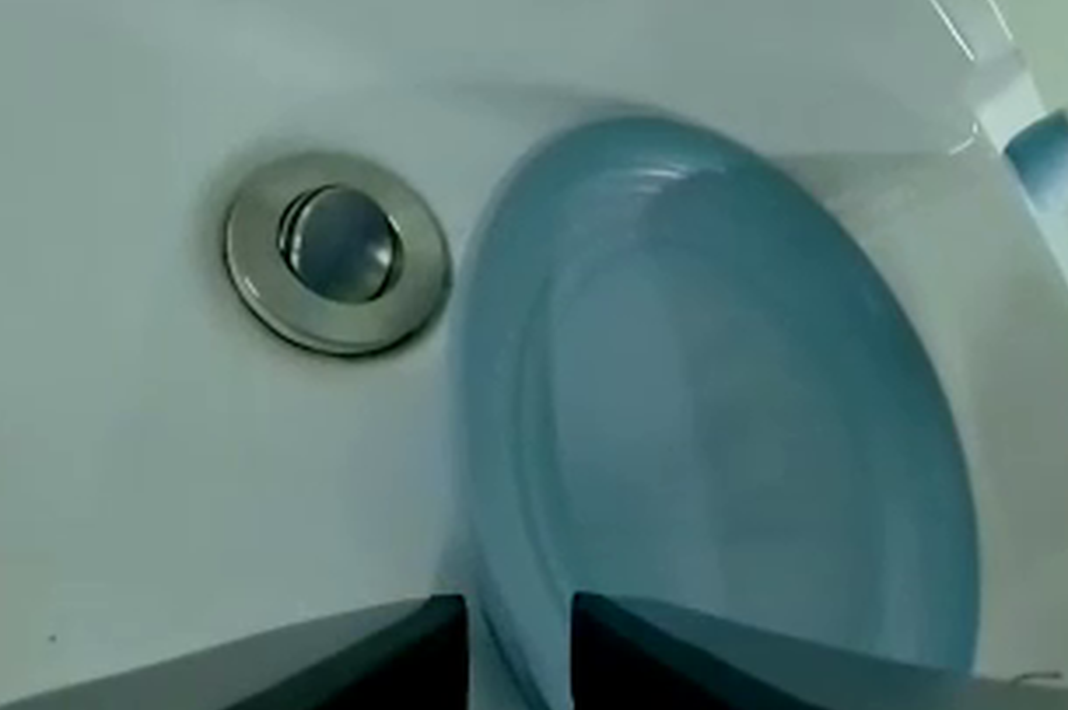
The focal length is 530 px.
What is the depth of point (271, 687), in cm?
6.2
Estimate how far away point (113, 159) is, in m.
0.110
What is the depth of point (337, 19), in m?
0.142
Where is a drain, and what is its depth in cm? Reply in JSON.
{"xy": [334, 250], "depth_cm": 13.6}
